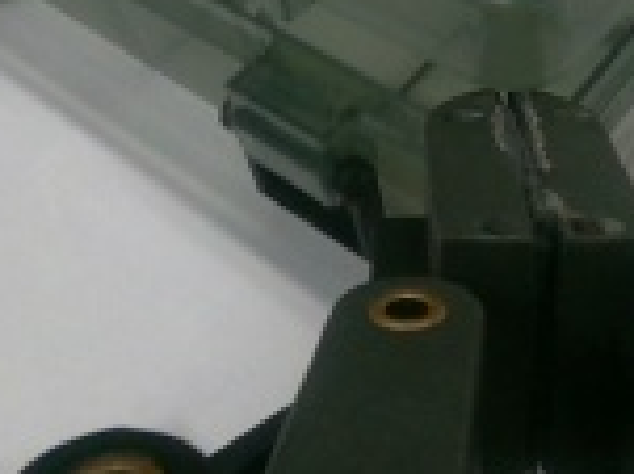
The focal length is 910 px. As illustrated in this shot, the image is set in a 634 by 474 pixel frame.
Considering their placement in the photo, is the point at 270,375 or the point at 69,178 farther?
the point at 69,178

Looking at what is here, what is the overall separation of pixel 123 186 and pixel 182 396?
0.045 meters

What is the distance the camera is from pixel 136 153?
0.176 m

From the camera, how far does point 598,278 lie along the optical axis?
0.077m

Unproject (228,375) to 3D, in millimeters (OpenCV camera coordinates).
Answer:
(-13, 22, 147)

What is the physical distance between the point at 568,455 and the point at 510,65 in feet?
0.132

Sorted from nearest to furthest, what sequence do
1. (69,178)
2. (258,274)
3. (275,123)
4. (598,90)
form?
(598,90)
(275,123)
(258,274)
(69,178)

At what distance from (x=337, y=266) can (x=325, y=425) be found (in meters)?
0.089

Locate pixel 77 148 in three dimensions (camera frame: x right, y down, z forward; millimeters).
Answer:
(-45, -17, 181)

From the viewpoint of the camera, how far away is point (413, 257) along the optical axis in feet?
0.282

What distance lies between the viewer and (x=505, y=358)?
8.1 cm

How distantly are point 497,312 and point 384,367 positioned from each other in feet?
0.052

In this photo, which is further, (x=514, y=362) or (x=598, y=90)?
(x=598, y=90)

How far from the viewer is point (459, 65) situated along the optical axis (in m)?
0.098

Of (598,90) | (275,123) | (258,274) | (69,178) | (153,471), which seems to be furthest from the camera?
(69,178)

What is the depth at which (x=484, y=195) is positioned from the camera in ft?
0.277

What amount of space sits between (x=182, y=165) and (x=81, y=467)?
111 millimetres

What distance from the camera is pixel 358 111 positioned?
0.400 ft

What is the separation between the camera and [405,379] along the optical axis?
0.220 feet

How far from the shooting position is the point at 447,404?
64 millimetres

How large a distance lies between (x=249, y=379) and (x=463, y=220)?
0.240 ft

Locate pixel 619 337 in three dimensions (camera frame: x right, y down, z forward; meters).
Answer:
(0.027, 0.009, 0.078)

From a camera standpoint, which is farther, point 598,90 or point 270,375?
point 270,375
